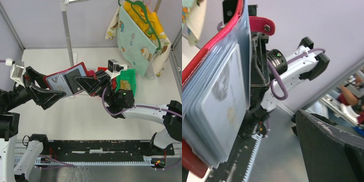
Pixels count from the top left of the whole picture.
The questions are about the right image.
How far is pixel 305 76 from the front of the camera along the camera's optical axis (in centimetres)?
52.7

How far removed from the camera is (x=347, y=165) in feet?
0.24

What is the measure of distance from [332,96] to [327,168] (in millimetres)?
1697

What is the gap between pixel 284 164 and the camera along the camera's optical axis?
71.8 cm

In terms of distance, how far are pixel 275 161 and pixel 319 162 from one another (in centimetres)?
64.8

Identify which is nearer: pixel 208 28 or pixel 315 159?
pixel 315 159

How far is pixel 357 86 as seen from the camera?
1076 millimetres

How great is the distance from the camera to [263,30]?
0.712ft

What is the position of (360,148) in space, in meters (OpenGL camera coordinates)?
(0.034, -0.023, -0.069)

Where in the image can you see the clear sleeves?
[200, 124]

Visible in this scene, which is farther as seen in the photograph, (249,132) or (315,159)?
(249,132)

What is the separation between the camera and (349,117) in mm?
1509

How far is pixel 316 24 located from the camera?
2.534 ft

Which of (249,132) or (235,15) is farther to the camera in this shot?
(249,132)

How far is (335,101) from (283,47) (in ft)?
3.22

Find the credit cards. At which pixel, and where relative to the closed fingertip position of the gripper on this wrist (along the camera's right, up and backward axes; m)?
(221, 99), offset (-0.005, 0.014, 0.057)

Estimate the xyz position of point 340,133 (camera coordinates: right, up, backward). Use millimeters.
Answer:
(37, -23, -96)

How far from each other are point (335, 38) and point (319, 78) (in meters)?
0.21

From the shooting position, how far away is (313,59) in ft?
1.45
